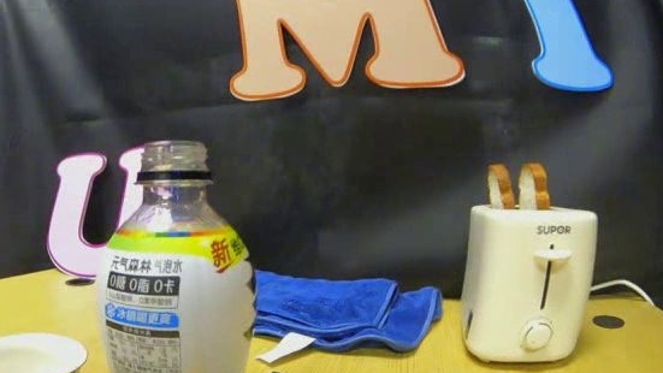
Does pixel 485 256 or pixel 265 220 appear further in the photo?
pixel 265 220

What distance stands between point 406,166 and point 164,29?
0.537 m

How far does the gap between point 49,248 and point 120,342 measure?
2.531 feet

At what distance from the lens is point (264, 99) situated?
63.4 cm

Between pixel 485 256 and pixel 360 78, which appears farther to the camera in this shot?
pixel 360 78

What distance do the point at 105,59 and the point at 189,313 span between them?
81.7 cm

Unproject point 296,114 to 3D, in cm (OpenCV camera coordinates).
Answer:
(-5.4, -13.6, 64.6)

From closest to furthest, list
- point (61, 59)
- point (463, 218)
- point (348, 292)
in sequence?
point (348, 292)
point (463, 218)
point (61, 59)

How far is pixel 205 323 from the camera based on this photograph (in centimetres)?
11.9

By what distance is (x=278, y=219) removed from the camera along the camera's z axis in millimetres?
683

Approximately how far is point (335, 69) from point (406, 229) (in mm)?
315

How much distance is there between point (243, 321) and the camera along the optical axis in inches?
5.38

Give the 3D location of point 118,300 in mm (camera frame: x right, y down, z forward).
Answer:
(-69, 44, 109)

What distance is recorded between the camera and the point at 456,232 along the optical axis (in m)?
0.632

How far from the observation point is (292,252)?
2.252 feet

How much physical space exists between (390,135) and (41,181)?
2.563 ft

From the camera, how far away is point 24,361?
186 mm

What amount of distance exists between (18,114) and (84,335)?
699 mm

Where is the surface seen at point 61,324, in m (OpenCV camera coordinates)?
(-0.347, 0.214, 0.393)

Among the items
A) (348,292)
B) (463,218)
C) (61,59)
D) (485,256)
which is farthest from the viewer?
(61,59)

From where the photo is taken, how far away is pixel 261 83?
0.626 meters

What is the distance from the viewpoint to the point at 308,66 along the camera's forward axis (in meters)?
0.618

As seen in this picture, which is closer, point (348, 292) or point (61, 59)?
point (348, 292)
